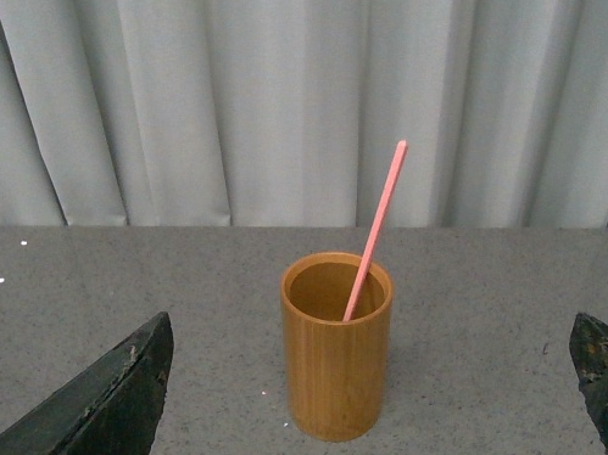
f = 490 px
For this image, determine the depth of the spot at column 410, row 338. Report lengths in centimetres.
48
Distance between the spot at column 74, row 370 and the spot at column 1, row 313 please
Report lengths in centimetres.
14
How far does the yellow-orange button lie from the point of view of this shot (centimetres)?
not in frame
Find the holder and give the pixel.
column 335, row 350
